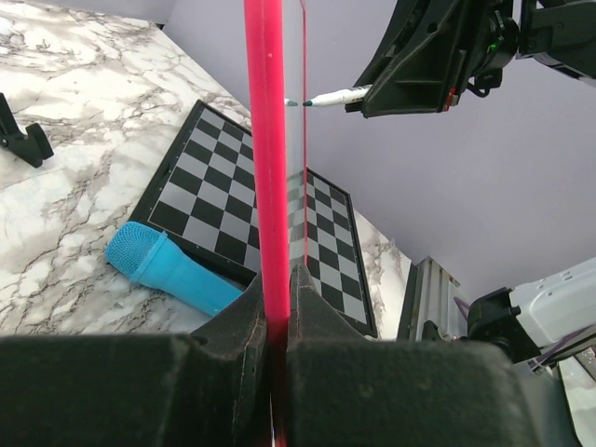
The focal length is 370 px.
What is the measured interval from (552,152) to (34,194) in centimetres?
72.7

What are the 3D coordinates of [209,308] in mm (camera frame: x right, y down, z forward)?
(-82, 74, 332)

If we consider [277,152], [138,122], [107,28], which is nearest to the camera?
[277,152]

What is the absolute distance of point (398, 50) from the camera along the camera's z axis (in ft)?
0.950

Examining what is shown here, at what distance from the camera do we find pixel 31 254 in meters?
0.285

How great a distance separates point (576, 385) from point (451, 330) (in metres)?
0.392

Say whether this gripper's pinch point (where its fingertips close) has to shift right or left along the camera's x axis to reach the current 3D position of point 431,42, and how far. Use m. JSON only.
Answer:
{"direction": "right", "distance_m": 0.108}

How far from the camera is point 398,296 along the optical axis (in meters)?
0.600

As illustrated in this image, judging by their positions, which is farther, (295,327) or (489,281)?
(489,281)

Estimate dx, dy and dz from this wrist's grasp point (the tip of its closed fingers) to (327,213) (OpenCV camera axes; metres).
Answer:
(0.050, -0.042, 0.445)

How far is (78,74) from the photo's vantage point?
470 mm

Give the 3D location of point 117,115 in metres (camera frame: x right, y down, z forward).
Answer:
(-0.234, -0.144, 0.464)

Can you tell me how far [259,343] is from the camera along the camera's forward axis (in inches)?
2.94

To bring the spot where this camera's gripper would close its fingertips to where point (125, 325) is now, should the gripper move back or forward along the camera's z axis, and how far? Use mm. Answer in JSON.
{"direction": "forward", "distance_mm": 145}

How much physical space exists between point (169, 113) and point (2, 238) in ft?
1.058

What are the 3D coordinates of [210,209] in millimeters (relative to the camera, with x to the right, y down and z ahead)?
(-103, -21, 421)

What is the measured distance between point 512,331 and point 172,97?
0.582 metres

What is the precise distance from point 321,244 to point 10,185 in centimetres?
35.5

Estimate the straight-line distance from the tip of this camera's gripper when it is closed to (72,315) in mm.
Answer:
214

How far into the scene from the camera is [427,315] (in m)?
0.605

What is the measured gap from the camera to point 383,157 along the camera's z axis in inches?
28.09

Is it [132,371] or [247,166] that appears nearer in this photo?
[132,371]

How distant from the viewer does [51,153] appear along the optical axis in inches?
13.32

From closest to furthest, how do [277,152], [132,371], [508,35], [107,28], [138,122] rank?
[132,371], [277,152], [508,35], [138,122], [107,28]

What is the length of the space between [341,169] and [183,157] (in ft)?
1.239

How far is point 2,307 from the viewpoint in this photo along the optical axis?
0.249 m

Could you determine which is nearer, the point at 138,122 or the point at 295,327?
the point at 295,327
